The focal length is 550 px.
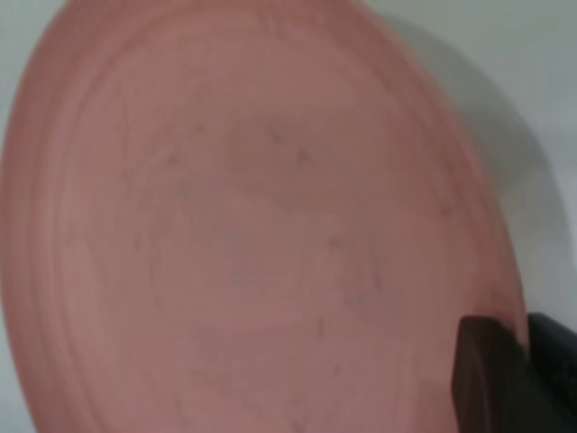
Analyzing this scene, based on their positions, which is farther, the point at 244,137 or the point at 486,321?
the point at 244,137

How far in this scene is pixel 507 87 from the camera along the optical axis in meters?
0.171

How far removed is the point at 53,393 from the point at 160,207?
9.1cm

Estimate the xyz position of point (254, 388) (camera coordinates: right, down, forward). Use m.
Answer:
(-0.009, 0.054, 0.176)

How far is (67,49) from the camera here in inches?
7.57

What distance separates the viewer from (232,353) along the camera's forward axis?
0.588 feet

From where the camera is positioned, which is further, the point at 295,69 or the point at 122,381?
the point at 122,381

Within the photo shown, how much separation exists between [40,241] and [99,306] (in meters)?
0.037

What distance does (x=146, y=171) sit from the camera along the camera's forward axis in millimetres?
188

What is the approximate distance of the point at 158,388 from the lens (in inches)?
7.72

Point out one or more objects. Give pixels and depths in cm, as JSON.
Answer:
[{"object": "plate", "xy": [253, 235], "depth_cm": 17.0}]

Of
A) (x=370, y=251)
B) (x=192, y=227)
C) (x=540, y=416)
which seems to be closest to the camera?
(x=540, y=416)

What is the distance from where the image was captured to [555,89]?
16.5cm

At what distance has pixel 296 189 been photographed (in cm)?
16.1

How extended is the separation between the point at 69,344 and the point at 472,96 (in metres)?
0.172

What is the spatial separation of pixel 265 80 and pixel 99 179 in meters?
0.076

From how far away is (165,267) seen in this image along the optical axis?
0.620 ft

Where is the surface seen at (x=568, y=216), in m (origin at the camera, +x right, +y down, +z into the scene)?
(0.085, -0.001, 0.165)
